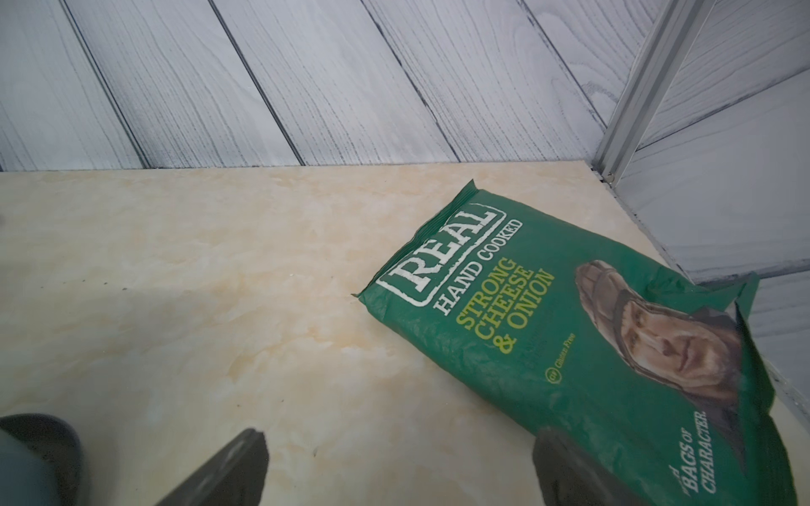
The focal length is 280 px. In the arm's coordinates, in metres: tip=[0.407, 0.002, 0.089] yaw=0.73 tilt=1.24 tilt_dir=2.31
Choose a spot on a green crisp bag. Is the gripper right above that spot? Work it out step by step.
Green crisp bag: pixel (603, 350)
Spot straight below the gripper: (405, 477)
Error right in the picture ≈ 0.124 m
Error up in the picture ≈ 0.057 m
Picture right, in the arm's axes = (cos(yaw), sin(yaw)) = (cos(0.73), sin(0.73)) = (0.745, 0.667)
Picture up, in the arm's axes = (-sin(yaw), cos(yaw)) = (-0.667, 0.745)
Move = error right × picture right + error up × picture up = 0.124 × (0.745, 0.667) + 0.057 × (-0.667, 0.745) = (0.054, 0.125) m
Target = tip + move = (0.407, 0.002) + (0.054, 0.125) = (0.461, 0.127) m
Distance to move = √(0.054² + 0.125²) = 0.136 m
Lined up (within 0.02 m)? 0.136 ≥ 0.02, so no
